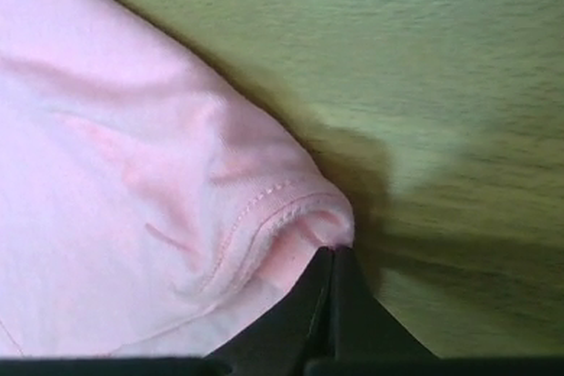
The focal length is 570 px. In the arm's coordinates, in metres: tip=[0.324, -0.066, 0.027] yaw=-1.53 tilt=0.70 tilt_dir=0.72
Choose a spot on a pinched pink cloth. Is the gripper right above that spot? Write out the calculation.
Pinched pink cloth: pixel (97, 203)
Going straight down, the gripper lands at: (352, 246)
Gap right in the image: about -0.098 m
Gap up in the image: about -0.003 m
Image right, in the arm's axes = (cos(yaw), sin(yaw)) = (cos(-1.53), sin(-1.53)) = (0.041, -0.999)
Image up, in the arm's axes = (-sin(yaw), cos(yaw)) = (0.999, 0.041)
Move = gap right * image right + gap up * image up = -0.098 * (0.041, -0.999) + (-0.003) * (0.999, 0.041) = (-0.007, 0.098) m
Target = tip + move = (0.324, -0.066) + (-0.007, 0.098) = (0.317, 0.032) m
Length of the move = sqrt((-0.007)^2 + 0.098^2) = 0.098 m
Lined up (within 0.02 m)? 0.098 >= 0.02, so no
